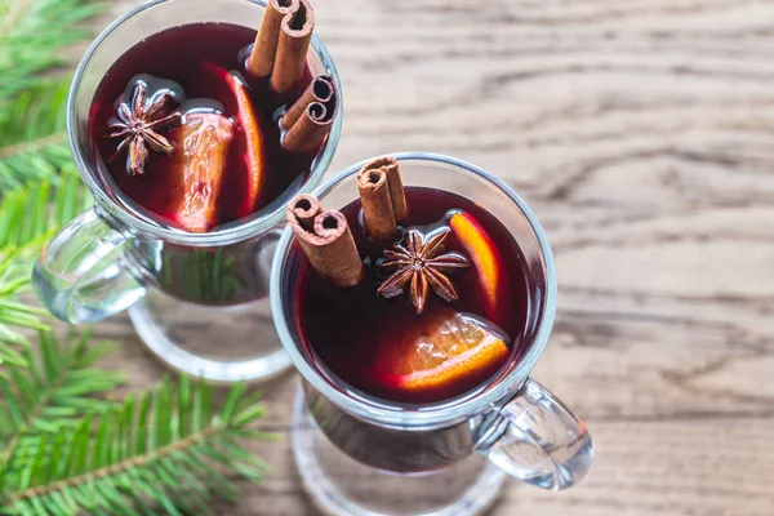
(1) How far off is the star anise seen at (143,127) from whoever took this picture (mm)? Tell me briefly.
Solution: About 427 mm.
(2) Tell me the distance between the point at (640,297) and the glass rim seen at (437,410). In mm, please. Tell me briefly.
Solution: Estimated: 134 mm.
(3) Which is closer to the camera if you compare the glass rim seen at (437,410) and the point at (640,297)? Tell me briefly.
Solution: the glass rim seen at (437,410)
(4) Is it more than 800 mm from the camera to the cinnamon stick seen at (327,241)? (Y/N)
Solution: N
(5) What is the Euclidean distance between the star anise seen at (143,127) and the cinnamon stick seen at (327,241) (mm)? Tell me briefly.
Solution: Straight line: 80 mm.
